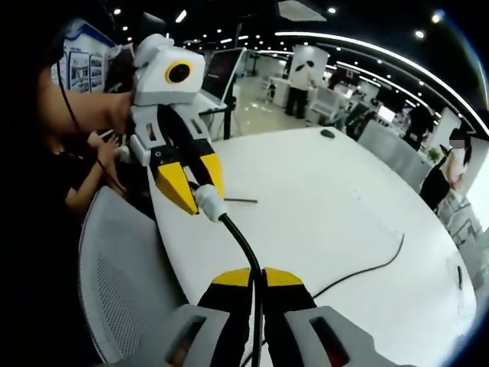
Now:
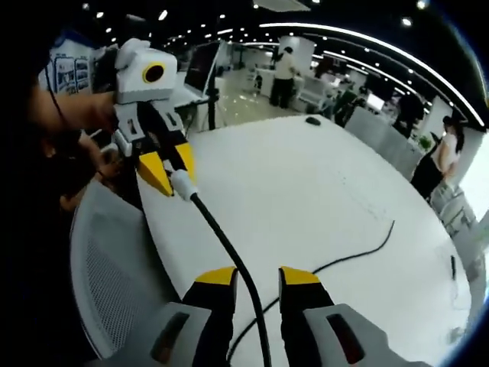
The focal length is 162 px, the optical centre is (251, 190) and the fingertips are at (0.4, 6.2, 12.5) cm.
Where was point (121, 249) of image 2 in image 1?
[133, 261]
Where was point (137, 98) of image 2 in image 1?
[158, 100]
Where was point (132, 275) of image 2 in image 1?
[143, 287]
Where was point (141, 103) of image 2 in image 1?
[162, 106]
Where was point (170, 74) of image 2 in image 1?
[196, 75]
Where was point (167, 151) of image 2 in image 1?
[191, 162]
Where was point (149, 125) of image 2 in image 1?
[170, 132]
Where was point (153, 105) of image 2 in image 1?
[176, 109]
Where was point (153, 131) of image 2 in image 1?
[175, 139]
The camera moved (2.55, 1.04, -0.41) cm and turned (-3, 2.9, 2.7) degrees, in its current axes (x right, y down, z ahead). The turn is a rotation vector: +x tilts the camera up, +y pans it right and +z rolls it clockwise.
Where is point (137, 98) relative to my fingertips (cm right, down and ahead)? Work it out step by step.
Match in image 1: (158, 100)
Lens distortion: too large to triangulate
Depth by eye ≈ 13.1 cm
Right of the camera ≈ -13.2 cm
Down from the camera ≈ -10.7 cm
Offset = (right, down, depth) − fingertips = (-13.2, -10.7, 13.1) − (0.4, 6.2, 12.5) = (-13.6, -16.9, 0.6) cm
Would closing now pinch that exact spot? no
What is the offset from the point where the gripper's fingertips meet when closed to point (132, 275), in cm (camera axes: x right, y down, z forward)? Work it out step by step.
Match in image 1: (143, 287)
Lens distortion: too large to triangulate
Depth by eye ≈ 20.1 cm
Right of the camera ≈ -21.2 cm
Down from the camera ≈ 15.3 cm
Offset = (right, down, depth) − fingertips = (-21.2, 15.3, 20.1) − (0.4, 6.2, 12.5) = (-21.6, 9.1, 7.6) cm
Would closing now pinch that exact spot? no
